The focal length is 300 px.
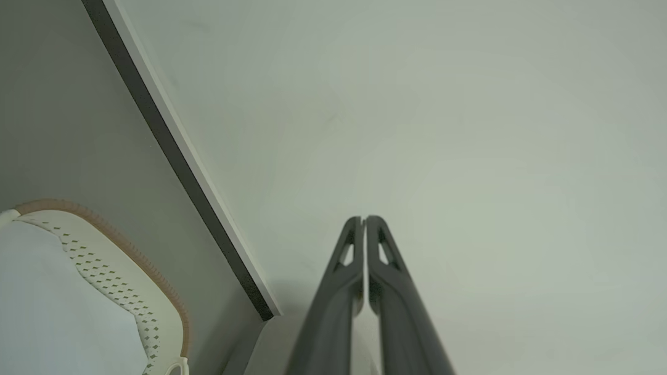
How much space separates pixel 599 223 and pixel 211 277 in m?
0.901

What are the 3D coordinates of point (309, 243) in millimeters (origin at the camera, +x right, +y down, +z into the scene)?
(-59, 139, 749)

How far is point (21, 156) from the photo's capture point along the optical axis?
1.405 ft

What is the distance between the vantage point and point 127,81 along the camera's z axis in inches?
23.97

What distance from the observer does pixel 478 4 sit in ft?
1.524

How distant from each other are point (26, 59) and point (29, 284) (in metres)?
0.331

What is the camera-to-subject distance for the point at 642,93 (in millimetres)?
471

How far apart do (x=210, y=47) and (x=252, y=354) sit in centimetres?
63.1

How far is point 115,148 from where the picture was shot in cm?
57.0

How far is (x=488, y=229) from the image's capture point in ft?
2.142

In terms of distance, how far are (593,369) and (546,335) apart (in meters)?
0.248

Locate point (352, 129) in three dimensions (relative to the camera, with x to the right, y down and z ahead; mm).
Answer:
(38, -114, 593)

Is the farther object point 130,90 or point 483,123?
point 130,90

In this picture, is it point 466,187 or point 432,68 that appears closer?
point 432,68

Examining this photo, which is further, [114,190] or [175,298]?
[114,190]

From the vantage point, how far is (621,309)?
689 mm

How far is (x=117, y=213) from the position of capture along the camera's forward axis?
55.1 cm

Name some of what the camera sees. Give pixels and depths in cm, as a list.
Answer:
- basket (142, 300): 44.5 cm
